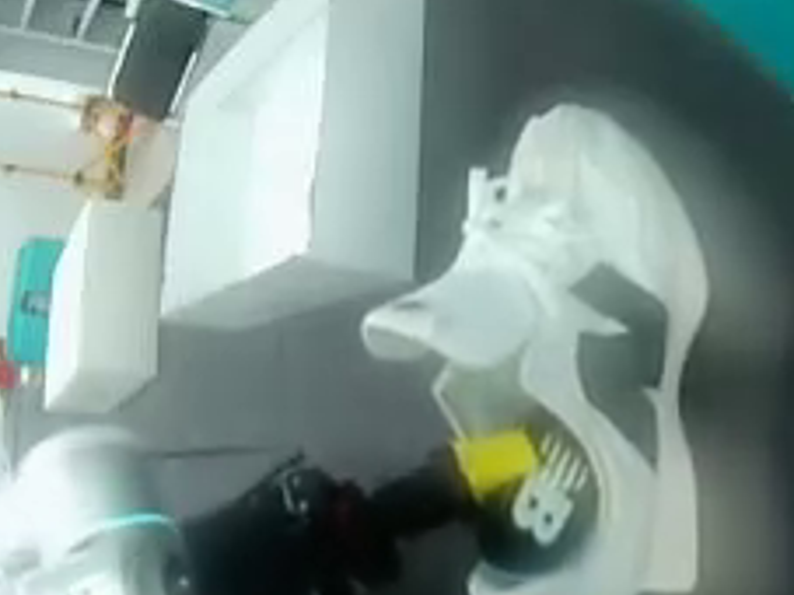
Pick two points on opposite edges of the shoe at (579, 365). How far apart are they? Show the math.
Actual span ≈ 15.0 cm
Edges: (448, 421), (706, 313)
Span in the image = sqrt((706 - 448)^2 + (421 - 313)^2) = 280 px
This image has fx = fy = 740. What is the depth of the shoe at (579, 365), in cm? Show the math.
Distance from the camera = focal length * actual span / span in the image = 740 * 15.0 / 280 = 39.6 cm
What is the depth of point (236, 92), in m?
0.82
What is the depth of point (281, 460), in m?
0.77
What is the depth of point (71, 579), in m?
0.34
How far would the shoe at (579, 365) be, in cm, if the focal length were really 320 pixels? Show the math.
Distance from the camera = focal length * actual span / span in the image = 320 * 15.0 / 280 = 17.1 cm
